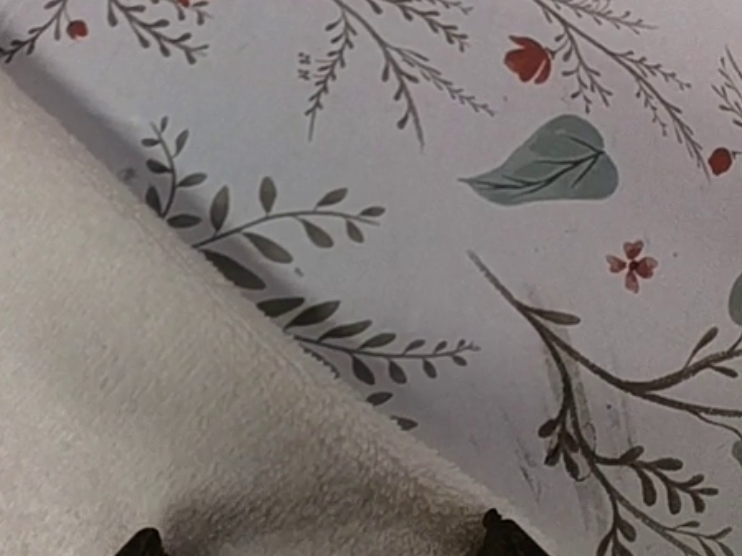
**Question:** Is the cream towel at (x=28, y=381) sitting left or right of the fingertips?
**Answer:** left

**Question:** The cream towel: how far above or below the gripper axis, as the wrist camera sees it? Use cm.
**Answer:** 2.5 cm up

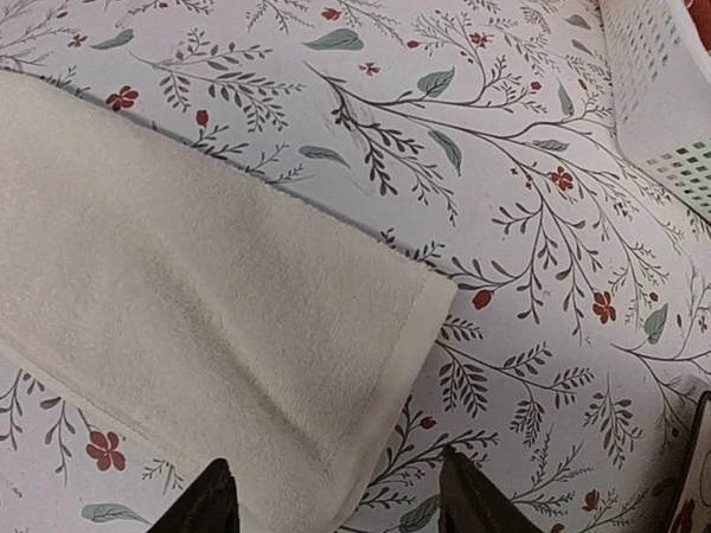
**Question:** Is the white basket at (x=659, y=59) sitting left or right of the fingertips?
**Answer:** right

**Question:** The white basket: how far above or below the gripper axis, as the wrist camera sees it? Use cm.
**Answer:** 12.8 cm up

